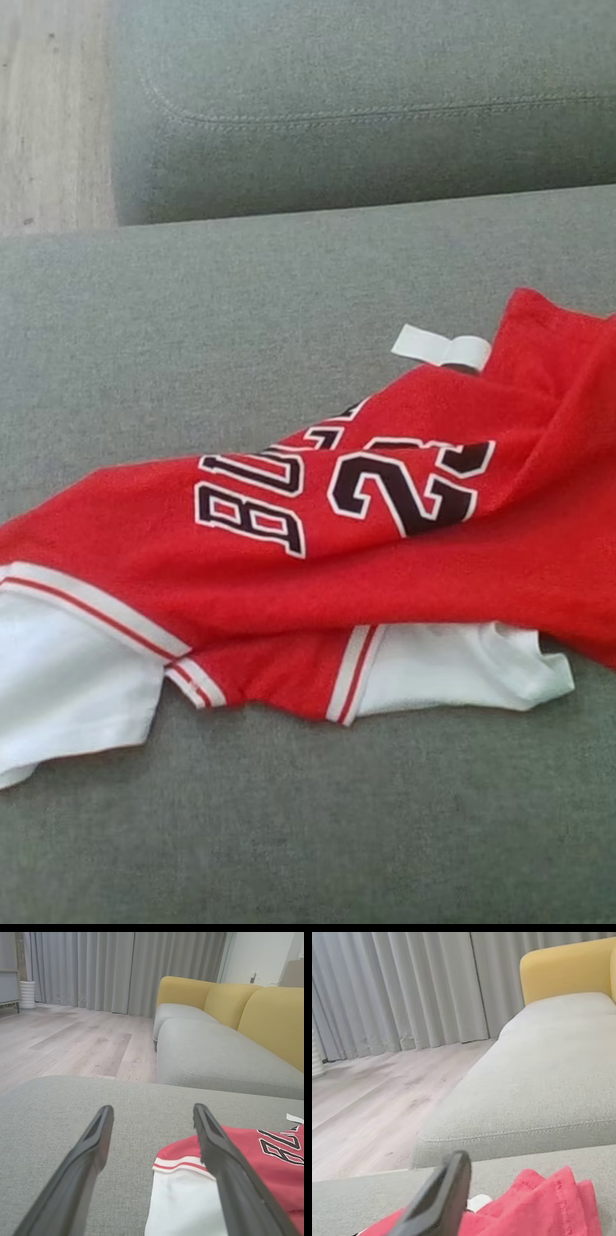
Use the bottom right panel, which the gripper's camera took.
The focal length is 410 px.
nearer item, the spot at (416,1051) vs the sofa near (565,1080): The sofa near (565,1080).
dist the sofa near (565,1080) to the spot at (416,1051): 3.4 m.
relative depth the spot at (320,1131) wrt the spot at (353,1184): 1.6 m.
which farther the spot at (560,1146) vs the spot at (469,1002): The spot at (469,1002).
the spot at (333,964) distance from viewpoint: 4.2 m.
depth at the spot at (502,991): 3.9 m.
est. distance the spot at (333,964) to the spot at (502,991): 1.6 m.
direct distance the spot at (353,1184)–the spot at (320,1131): 1.7 m.
